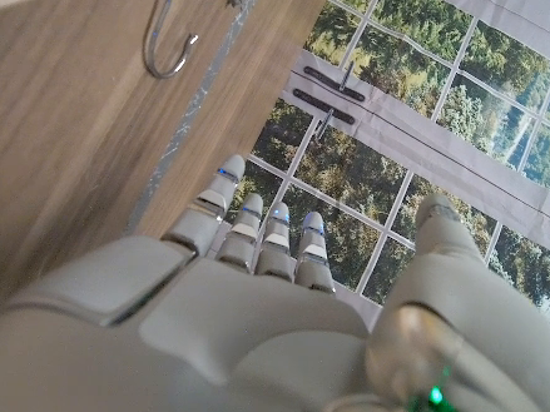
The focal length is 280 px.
1. How far would I have to move to get from the spot at pixel [20, 267] to the spot at pixel [139, 48] in a straight line? Measure in cm.
12.3
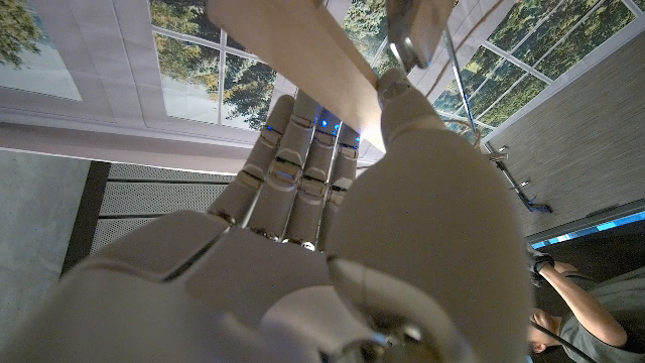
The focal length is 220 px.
2. How far would I have to move to get from the spot at pixel [225, 160] to the spot at pixel [517, 58] in a straight line? Measure in cm.
92.7
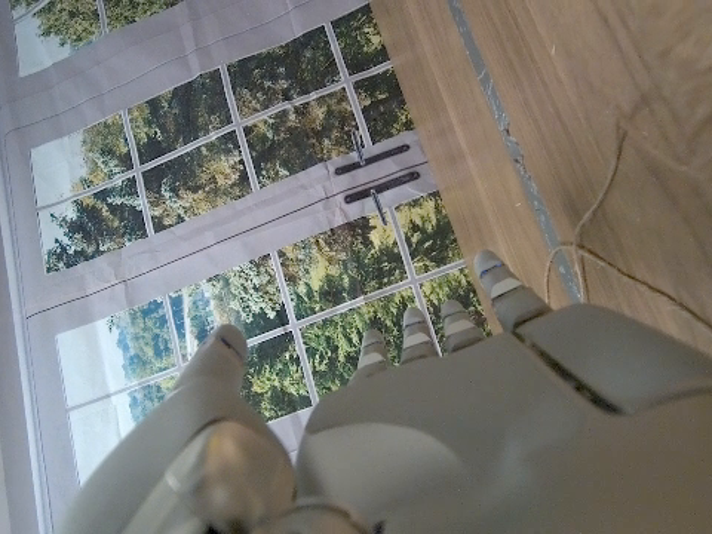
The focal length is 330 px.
3. How far would I have to move to get from the spot at pixel [457, 160] to the spot at pixel [272, 312] in a straight line? Measure in cm.
33.9
